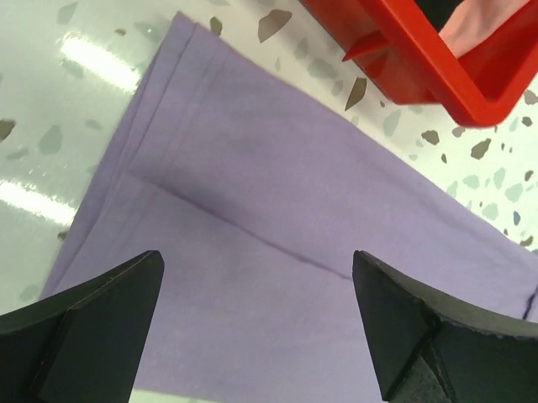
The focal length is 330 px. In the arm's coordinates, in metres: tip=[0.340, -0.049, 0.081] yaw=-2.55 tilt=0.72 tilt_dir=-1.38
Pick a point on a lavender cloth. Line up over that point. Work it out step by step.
Lavender cloth: at (229, 174)
Going straight down, the gripper lands at: (224, 221)
Gap right in the image ~ 0.004 m
Gap up in the image ~ 0.031 m
Image right, in the arm's axes = (cos(yaw), sin(yaw)) = (cos(-2.55), sin(-2.55)) = (-0.830, -0.558)
Image up, in the arm's axes = (-sin(yaw), cos(yaw)) = (0.558, -0.830)
Move = gap right * image right + gap up * image up = 0.004 * (-0.830, -0.558) + 0.031 * (0.558, -0.830) = (0.014, -0.028) m
New position = tip + move = (0.340, -0.049) + (0.014, -0.028) = (0.354, -0.077) m
Distance to move = sqrt(0.014**2 + (-0.028)**2) = 0.031 m
Lined up before moving (within 0.02 m)? 0.031 >= 0.02, so no
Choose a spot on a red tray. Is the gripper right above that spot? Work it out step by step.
Red tray: at (387, 35)
Going straight down, the gripper lands at: (224, 221)
Gap right in the image ~ 0.067 m
Gap up in the image ~ 0.102 m
Image right, in the arm's axes = (cos(yaw), sin(yaw)) = (cos(-2.55), sin(-2.55)) = (-0.830, -0.558)
Image up, in the arm's axes = (-sin(yaw), cos(yaw)) = (0.558, -0.830)
Move = gap right * image right + gap up * image up = 0.067 * (-0.830, -0.558) + 0.102 * (0.558, -0.830) = (0.001, -0.122) m
New position = tip + move = (0.340, -0.049) + (0.001, -0.122) = (0.341, -0.171) m
Distance to move = sqrt(0.001**2 + (-0.122)**2) = 0.122 m
Lined up (within 0.02 m)? 0.122 >= 0.02, so no
